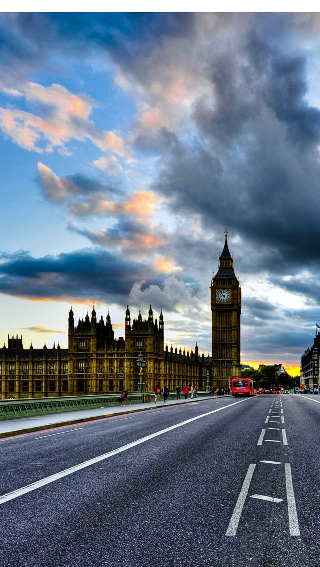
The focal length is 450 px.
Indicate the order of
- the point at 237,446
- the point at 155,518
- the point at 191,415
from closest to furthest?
the point at 155,518, the point at 237,446, the point at 191,415

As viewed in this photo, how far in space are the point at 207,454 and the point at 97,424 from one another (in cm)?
1076

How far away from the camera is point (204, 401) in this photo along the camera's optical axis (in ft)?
162

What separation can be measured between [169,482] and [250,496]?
1668 mm

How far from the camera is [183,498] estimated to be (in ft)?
25.0

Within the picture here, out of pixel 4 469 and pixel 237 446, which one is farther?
pixel 237 446

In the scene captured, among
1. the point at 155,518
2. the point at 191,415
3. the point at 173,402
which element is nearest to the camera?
the point at 155,518

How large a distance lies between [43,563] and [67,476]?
13.8 ft

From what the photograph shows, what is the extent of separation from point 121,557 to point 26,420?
18.9 metres

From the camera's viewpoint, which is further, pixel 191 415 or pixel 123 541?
pixel 191 415

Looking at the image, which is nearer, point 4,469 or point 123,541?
point 123,541

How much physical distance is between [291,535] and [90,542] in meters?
2.67

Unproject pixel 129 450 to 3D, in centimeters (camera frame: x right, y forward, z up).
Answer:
(-83, 1233, -463)

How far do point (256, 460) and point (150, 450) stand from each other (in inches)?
117

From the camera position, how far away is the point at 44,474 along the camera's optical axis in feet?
31.0

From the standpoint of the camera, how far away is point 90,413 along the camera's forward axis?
28.0 metres

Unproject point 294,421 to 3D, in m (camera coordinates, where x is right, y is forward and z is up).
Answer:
(6.44, 21.42, -6.63)

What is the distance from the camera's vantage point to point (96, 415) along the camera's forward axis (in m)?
25.5

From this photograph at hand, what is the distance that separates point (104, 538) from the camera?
5.83m

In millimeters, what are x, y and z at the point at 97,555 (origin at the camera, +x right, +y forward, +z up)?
(-744, 5344, -3256)

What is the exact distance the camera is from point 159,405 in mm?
37906

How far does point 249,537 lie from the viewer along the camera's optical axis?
587cm

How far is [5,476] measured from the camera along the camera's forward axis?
30.8ft
